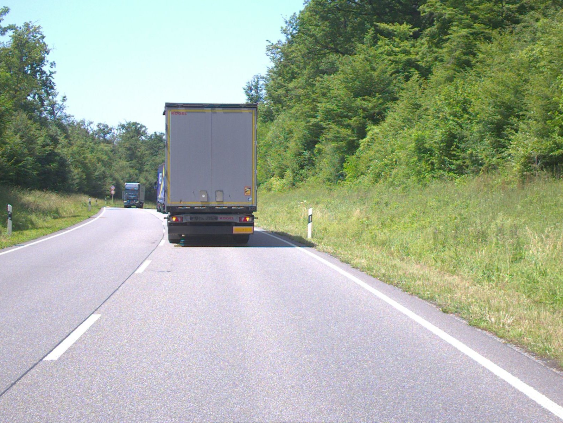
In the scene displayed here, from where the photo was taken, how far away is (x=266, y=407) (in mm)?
8521

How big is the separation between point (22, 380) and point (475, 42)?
5024cm

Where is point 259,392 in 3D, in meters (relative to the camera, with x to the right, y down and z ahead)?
(-0.16, 1.36, 9.11)

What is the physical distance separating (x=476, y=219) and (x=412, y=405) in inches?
986

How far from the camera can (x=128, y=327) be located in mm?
13439

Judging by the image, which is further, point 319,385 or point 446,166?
point 446,166

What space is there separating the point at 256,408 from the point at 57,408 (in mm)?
1388

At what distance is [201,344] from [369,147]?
2457 inches

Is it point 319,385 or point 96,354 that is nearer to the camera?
point 319,385

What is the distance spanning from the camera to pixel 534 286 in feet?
61.4

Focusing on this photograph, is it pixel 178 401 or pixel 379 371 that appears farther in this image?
pixel 379 371

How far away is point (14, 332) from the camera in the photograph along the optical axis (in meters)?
13.1

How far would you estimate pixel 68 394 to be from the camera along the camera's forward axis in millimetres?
8991

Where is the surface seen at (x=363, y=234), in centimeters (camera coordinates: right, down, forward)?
(267, 75, 3947)

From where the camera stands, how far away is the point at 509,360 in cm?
1114

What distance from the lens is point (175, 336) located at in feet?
41.6

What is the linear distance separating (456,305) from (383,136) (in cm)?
5757

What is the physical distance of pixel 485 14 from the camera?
195ft

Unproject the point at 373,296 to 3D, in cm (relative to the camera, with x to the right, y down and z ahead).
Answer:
(136, 124, 1786)

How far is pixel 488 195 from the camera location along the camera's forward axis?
3766cm

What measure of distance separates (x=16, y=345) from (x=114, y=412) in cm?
396

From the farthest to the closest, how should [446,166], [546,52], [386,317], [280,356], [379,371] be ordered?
[446,166] > [546,52] > [386,317] > [280,356] > [379,371]

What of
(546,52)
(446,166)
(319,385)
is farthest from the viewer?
(446,166)
